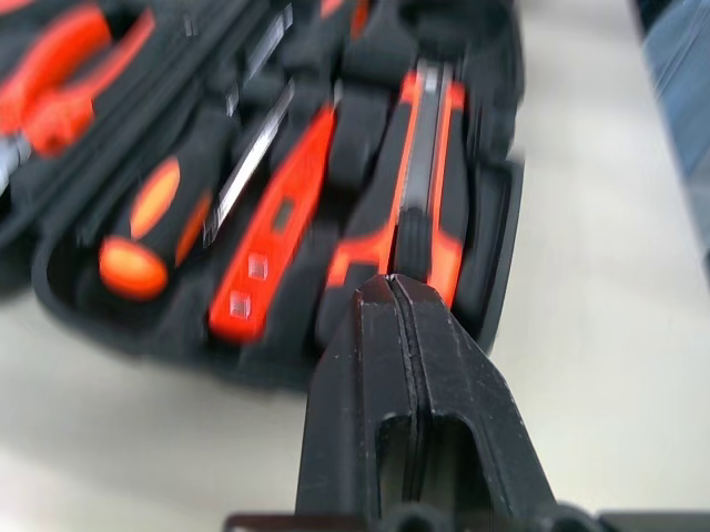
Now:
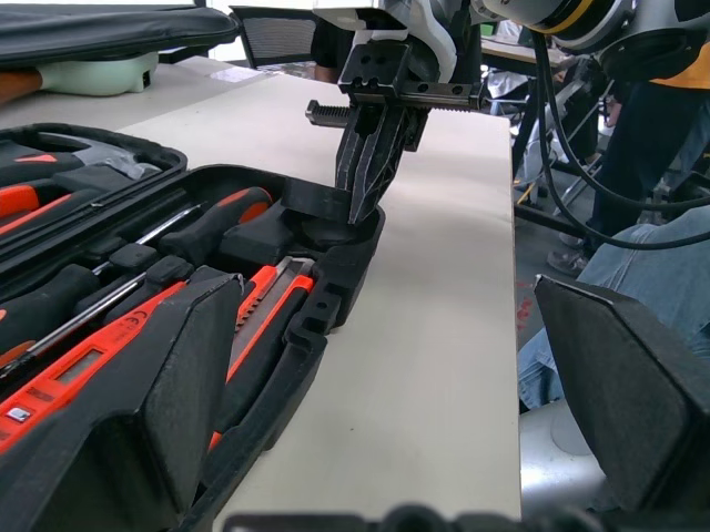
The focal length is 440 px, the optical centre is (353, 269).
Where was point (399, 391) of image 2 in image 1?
[575, 204]
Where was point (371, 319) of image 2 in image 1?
[519, 131]
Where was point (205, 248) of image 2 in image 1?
[329, 68]
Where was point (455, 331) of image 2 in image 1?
[609, 136]
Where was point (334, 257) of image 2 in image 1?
[478, 61]
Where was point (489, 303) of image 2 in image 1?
[635, 99]
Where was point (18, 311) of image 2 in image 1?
[189, 166]
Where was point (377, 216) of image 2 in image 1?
[511, 5]
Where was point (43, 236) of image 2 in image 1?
[160, 77]
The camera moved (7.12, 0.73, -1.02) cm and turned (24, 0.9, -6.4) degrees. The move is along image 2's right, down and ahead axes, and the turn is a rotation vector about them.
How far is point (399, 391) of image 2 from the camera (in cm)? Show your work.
In image 1: (575, 204)
Lens distortion: small
Corrected for the turn = (575, 204) rotated by (-24, -0.9, 6.4) degrees = (570, 417)
Parallax in x = 570 - 399 = 171 px
Pixels from centre = 570 - 353 = 217 px
Depth = (focal length * move right - pixels from centre * move ahead) / parallax = (440 * 7.12 - 217 * (-1.02)) / 171 = (3132.8 - (-221.34)) / 171 = 3354.14 / 171 = 19.6 cm
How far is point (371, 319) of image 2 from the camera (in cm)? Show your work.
In image 1: (519, 131)
Lens distortion: small
Corrected for the turn = (519, 131) rotated by (-24, -0.9, 6.4) degrees = (510, 338)
Parallax in x = 510 - 371 = 139 px
Pixels from centre = 510 - 353 = 157 px
Depth = (focal length * move right - pixels from centre * move ahead) / parallax = (440 * 7.12 - 157 * (-1.02)) / 139 = (3132.8 - (-160.14)) / 139 = 3292.94 / 139 = 23.7 cm
